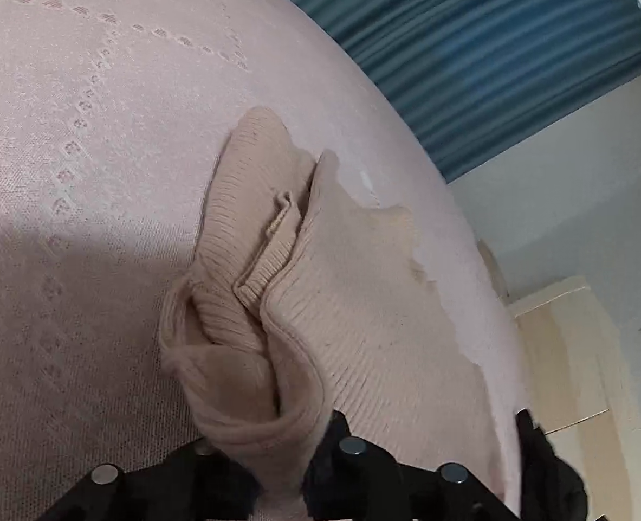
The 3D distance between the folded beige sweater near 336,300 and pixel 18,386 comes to 15.2 cm.
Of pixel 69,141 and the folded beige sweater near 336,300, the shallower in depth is pixel 69,141.
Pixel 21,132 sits 7.4 cm from the camera.
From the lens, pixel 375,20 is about 153.3 cm away.
